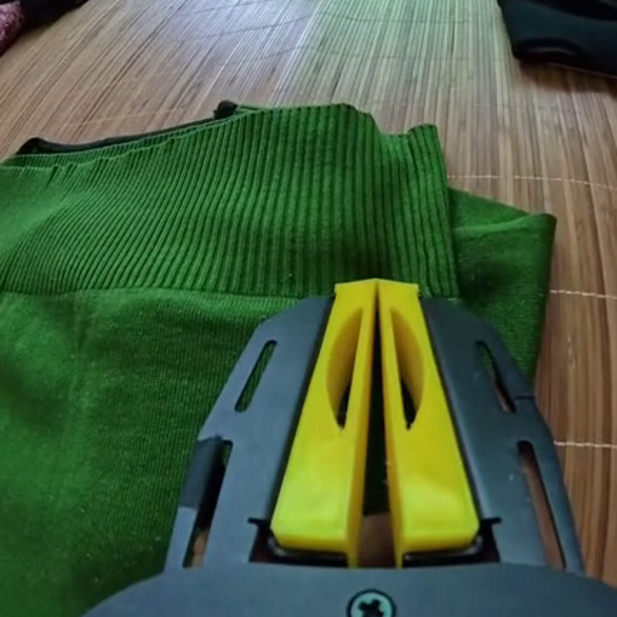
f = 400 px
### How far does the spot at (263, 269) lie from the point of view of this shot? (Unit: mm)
191 mm

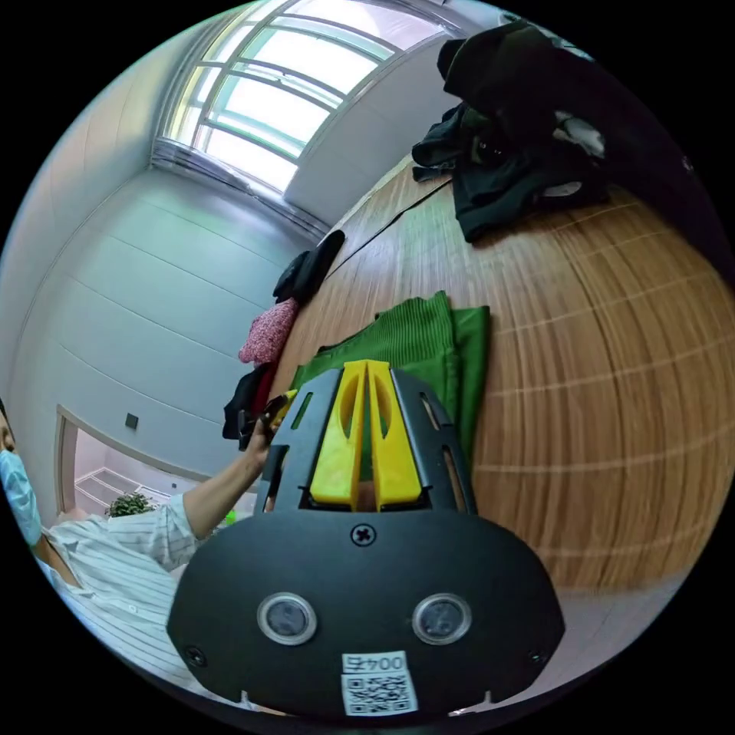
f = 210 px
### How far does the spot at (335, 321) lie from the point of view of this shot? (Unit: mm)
640 mm

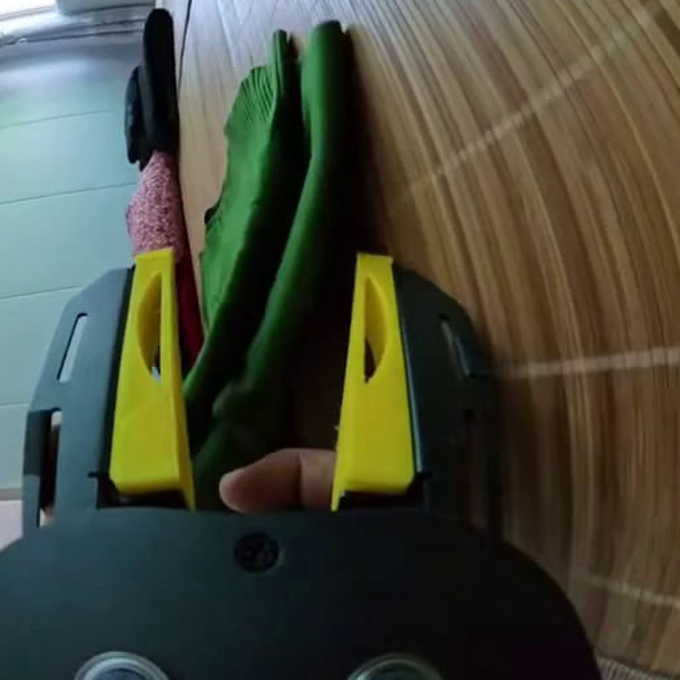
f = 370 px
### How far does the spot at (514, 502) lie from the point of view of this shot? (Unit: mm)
133 mm

